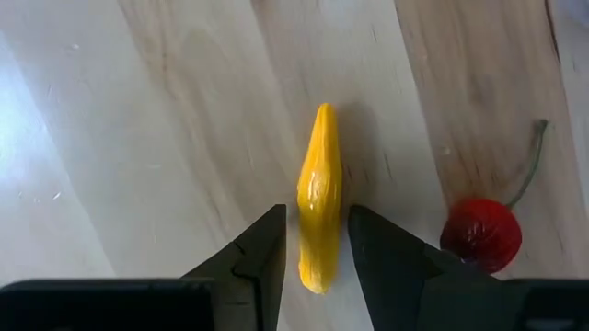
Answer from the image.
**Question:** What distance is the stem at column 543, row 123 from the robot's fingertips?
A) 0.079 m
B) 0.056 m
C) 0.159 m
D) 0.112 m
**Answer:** A)

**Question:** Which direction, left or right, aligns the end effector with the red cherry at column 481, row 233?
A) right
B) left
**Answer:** A)

